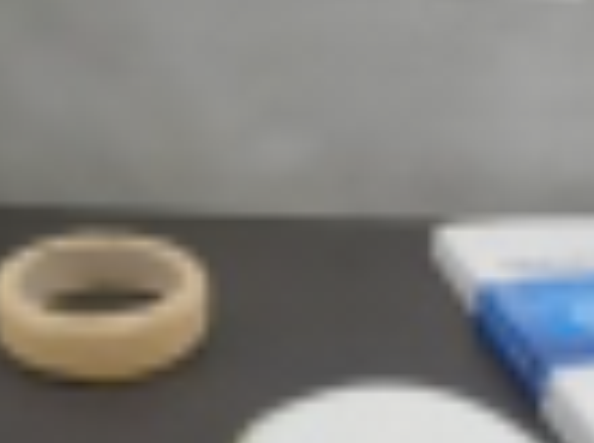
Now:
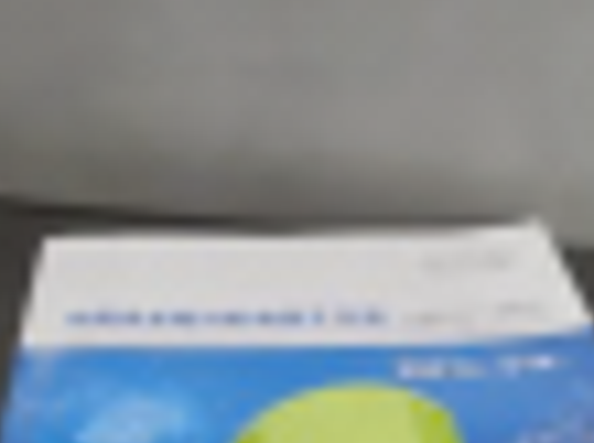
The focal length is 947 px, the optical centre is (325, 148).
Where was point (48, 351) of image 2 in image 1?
[504, 284]
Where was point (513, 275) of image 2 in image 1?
out of view
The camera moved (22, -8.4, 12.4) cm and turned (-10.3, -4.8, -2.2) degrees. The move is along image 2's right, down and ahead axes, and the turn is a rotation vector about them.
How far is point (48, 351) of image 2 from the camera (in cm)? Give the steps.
Match in image 1: (504, 284)
Lens distortion: too large to triangulate
Depth: about 31.9 cm
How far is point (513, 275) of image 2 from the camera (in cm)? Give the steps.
Match in image 1: out of view, so can't triangulate
Depth: about 37.0 cm
